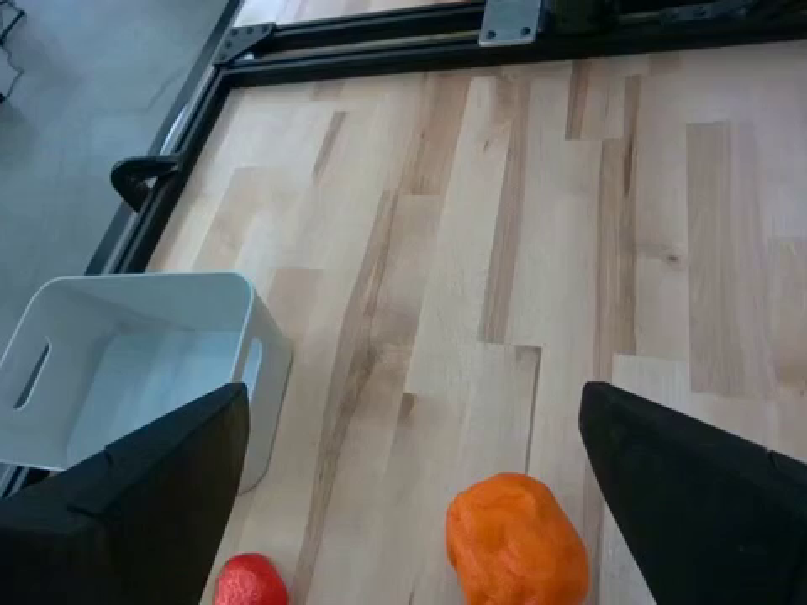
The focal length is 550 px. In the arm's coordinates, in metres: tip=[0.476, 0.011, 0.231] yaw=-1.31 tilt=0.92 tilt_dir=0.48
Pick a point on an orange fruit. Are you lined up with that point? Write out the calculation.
Orange fruit: pixel (515, 538)
Spot straight below the gripper: (500, 535)
Offset right in the image ≈ 0.007 m
Offset up in the image ≈ -0.002 m
Image right, in the arm's axes = (cos(yaw), sin(yaw)) = (cos(-1.31), sin(-1.31)) = (0.258, -0.966)
Image up, in the arm's axes = (-sin(yaw), cos(yaw)) = (0.966, 0.258)
Move = offset right · image right + offset up · image up = 0.007 · (0.258, -0.966) + (-0.002) · (0.966, 0.258) = (0.000, -0.007) m
New position = tip + move = (0.476, 0.011) + (0.000, -0.007) = (0.476, 0.004) m
Distance to move = √(0.000² + (-0.007)²) = 0.007 m
Lined up (within 0.02 m)? 0.007 < 0.02, so yes
